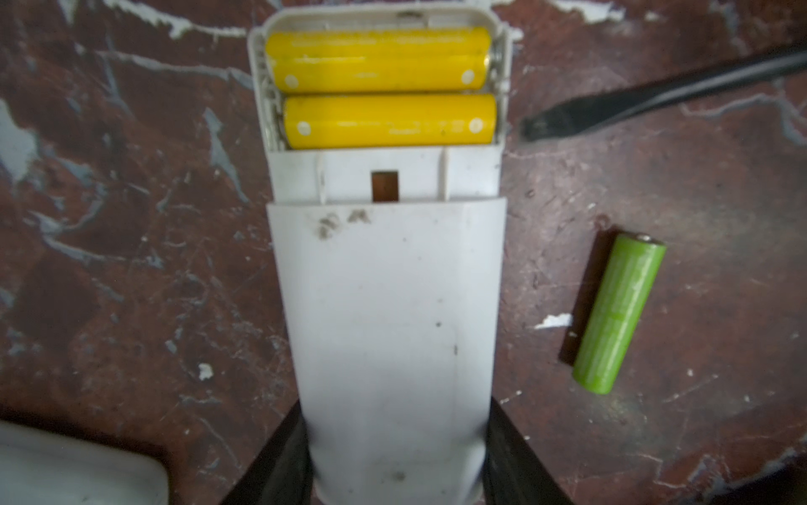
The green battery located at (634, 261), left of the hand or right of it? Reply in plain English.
Relative to the gripper, the green battery located at (634, 261) is on the right.
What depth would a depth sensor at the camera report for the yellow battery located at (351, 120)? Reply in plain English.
Looking through the camera, the yellow battery located at (351, 120) is about 60mm away.
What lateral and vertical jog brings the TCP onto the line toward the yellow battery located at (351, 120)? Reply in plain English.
To aim the arm at the yellow battery located at (351, 120), jog it 10mm left and 84mm up.
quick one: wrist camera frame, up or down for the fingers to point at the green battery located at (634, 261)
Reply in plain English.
To face the green battery located at (634, 261) head-on, the arm should shift in its camera frame up.
